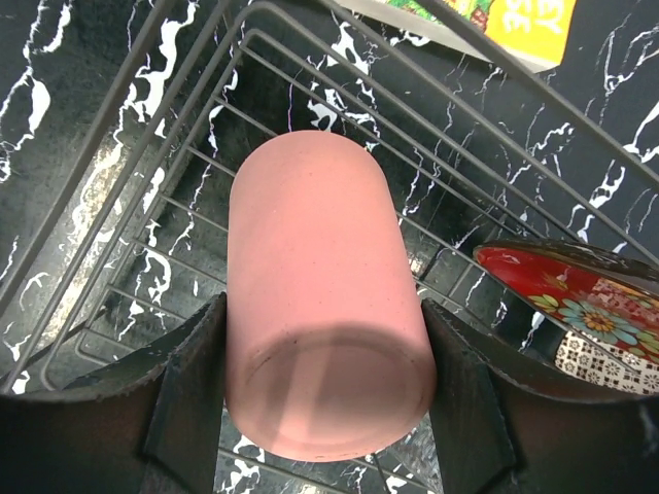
Now determine: the surface at [134, 247] or the surface at [269, 397], which is farther from the camera?
(A) the surface at [134, 247] (B) the surface at [269, 397]
Answer: (A) the surface at [134, 247]
Tell me the distance from the viewpoint to the surface at [185, 199].
(A) 7.3 cm (B) 24.6 cm (C) 16.4 cm (D) 11.0 cm
Answer: (B) 24.6 cm
Kindly provide the distance between the surface at [185, 199] and the surface at [214, 124].
(A) 4.8 cm (B) 3.1 cm
Answer: (A) 4.8 cm
Find the depth of the surface at [430, 64].
(A) 25.6 cm (B) 16.0 cm
Answer: (A) 25.6 cm
